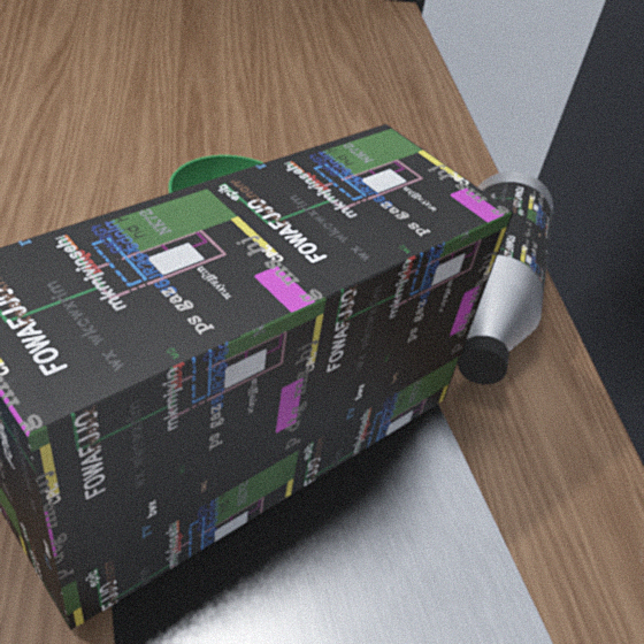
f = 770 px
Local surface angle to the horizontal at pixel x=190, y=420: 90 deg
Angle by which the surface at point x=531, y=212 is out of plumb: 70 deg
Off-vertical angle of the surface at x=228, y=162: 7 deg
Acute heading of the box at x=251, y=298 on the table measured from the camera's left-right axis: 39 deg
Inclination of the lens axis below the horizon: 43 deg
